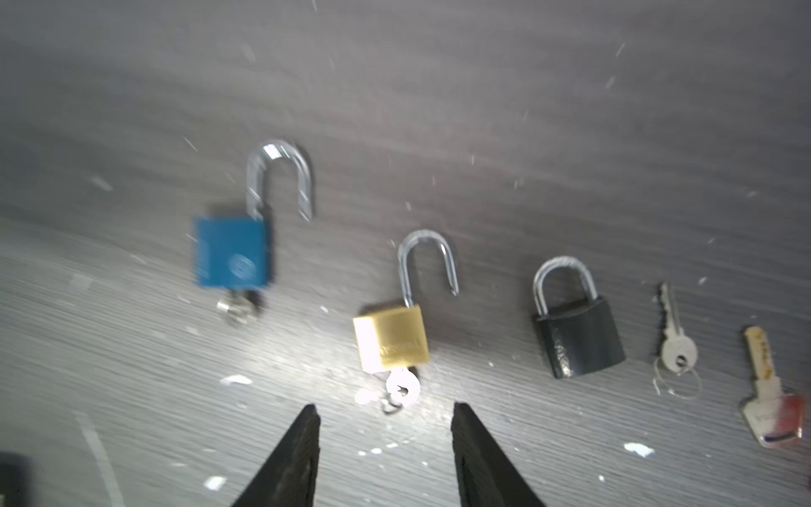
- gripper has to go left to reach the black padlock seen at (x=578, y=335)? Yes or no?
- no
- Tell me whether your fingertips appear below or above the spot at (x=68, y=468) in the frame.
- In the frame, the fingertips are above the spot at (x=68, y=468).
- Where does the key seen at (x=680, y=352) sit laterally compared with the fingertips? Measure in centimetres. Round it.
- Looks like 14 cm right.
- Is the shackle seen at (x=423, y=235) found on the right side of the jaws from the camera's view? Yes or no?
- yes
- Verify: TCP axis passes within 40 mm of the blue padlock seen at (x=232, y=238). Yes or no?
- no
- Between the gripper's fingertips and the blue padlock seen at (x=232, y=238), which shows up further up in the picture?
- In the picture, the blue padlock seen at (x=232, y=238) appears further up.
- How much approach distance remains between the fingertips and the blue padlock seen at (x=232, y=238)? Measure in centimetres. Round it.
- 7 cm.
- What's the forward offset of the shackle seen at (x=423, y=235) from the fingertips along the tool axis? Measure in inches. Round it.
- About 3 in along the axis.
